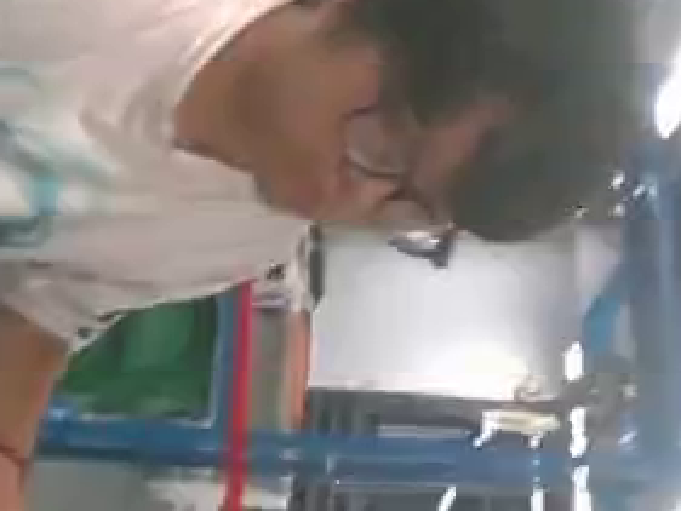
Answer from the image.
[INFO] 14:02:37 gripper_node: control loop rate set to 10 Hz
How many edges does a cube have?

A cube has twelve edges.

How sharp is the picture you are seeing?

The picture is blurry, with little fine detail visible.

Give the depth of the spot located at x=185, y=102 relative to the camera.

72.9cm

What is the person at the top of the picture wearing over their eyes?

A pair of glasses

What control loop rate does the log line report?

The log line reports a control loop rate of 10 Hz.

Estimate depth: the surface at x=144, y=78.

72.5cm

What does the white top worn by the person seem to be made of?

Fabric

